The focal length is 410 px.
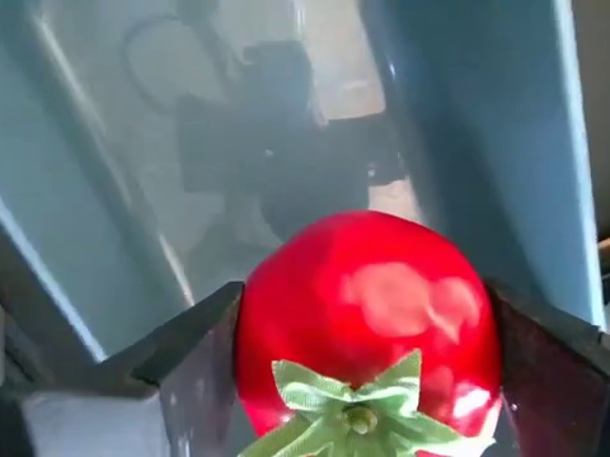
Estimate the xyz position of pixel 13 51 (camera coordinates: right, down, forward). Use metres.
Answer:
(-0.102, -0.062, 0.148)

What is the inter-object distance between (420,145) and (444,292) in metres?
0.101

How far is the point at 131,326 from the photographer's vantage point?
17.6 centimetres

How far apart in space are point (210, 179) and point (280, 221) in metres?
0.034

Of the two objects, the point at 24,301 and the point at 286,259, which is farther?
the point at 24,301

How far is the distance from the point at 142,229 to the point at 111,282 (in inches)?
1.00

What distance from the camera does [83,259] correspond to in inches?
6.21

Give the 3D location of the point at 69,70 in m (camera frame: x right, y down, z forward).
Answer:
(-0.087, -0.058, 0.155)

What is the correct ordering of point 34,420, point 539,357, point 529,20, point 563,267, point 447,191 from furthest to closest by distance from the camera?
point 447,191
point 563,267
point 529,20
point 539,357
point 34,420

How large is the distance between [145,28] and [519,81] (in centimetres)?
12.8

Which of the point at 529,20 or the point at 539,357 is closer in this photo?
the point at 539,357

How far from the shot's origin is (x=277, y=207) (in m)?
0.177

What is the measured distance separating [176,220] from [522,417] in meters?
0.146

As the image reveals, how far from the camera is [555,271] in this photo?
0.421 ft

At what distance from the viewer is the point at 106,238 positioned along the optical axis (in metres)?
0.170

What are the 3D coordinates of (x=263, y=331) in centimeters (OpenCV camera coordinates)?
(-0.9, 2.2, 8.7)

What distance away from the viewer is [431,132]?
0.163 meters

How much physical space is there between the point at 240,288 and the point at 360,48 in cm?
10.7

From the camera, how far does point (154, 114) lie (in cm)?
16.1

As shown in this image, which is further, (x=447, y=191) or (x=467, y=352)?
(x=447, y=191)

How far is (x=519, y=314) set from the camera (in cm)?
7.8

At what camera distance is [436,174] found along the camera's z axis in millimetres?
171

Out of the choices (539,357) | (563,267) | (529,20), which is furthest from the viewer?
(563,267)
